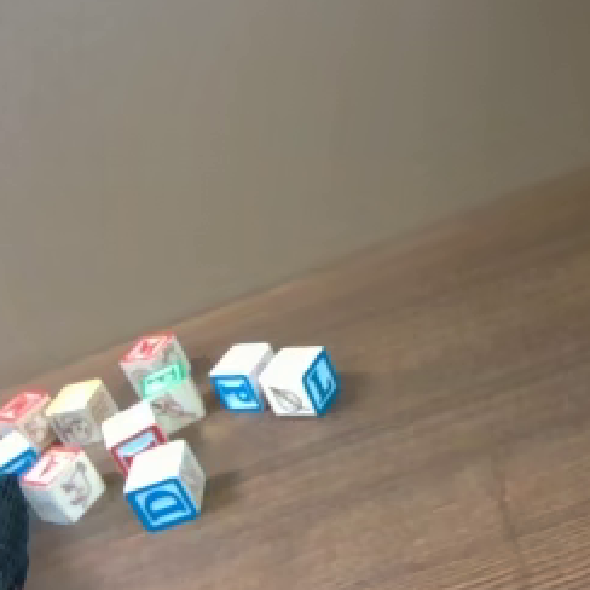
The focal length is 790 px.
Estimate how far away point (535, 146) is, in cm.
64.1
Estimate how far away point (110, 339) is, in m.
0.637
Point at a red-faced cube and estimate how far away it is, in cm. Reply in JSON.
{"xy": [131, 431], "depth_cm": 45.0}
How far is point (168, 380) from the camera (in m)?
0.490
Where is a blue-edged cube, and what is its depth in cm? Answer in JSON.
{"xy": [163, 489], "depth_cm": 40.2}
